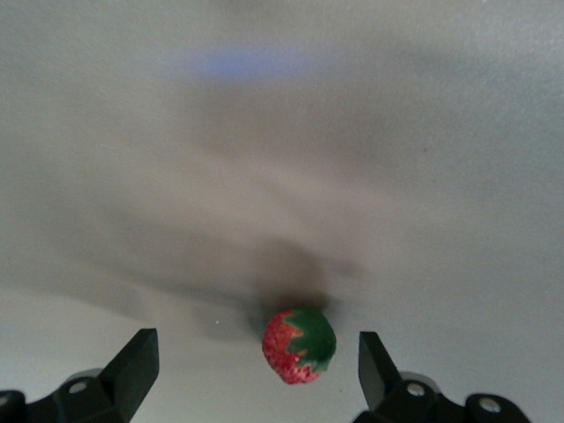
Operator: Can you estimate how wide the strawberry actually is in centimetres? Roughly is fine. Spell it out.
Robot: three centimetres
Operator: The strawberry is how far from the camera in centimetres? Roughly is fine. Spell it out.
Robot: fourteen centimetres
